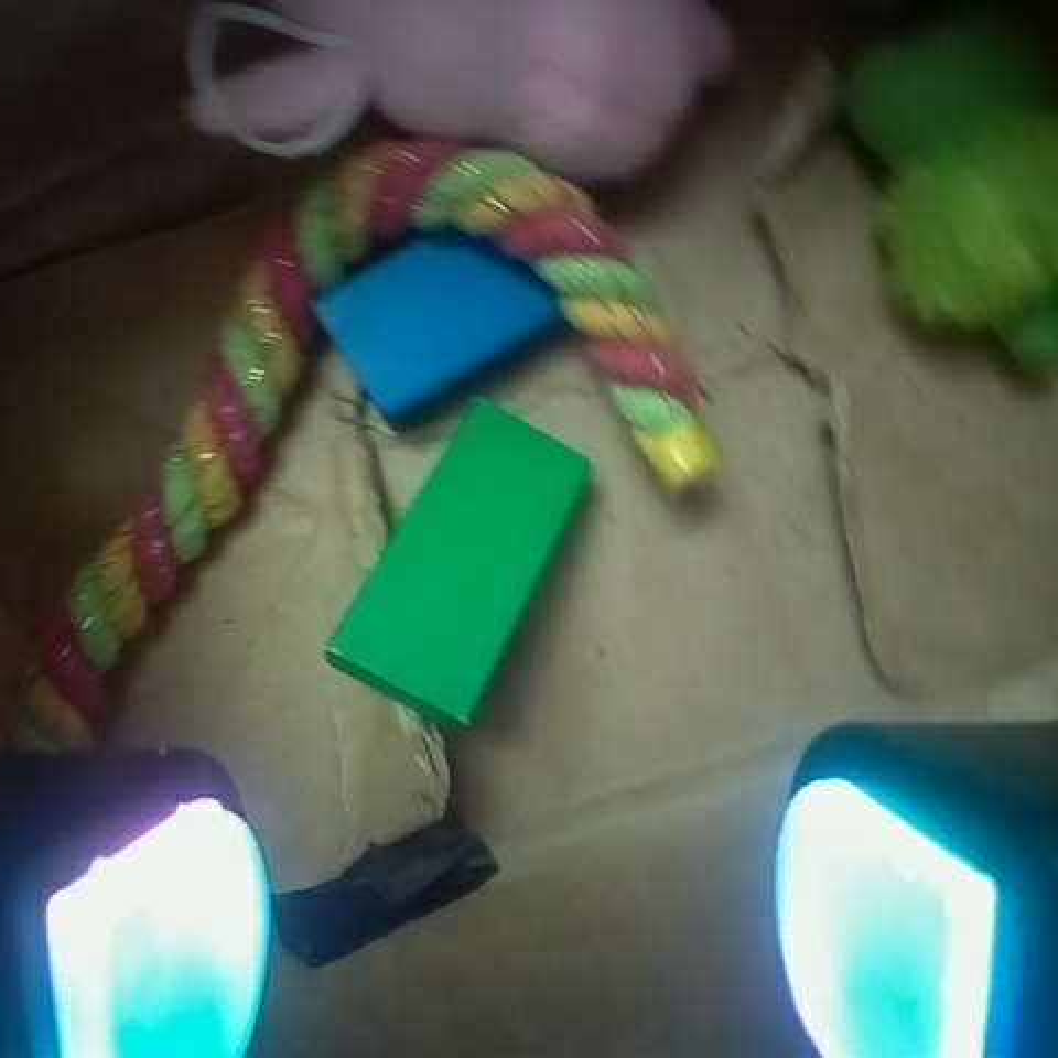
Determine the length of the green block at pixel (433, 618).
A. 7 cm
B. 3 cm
A
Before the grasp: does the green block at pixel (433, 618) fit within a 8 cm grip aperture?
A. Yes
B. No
A
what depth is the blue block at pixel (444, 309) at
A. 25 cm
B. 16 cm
B
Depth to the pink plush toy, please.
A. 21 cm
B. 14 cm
B
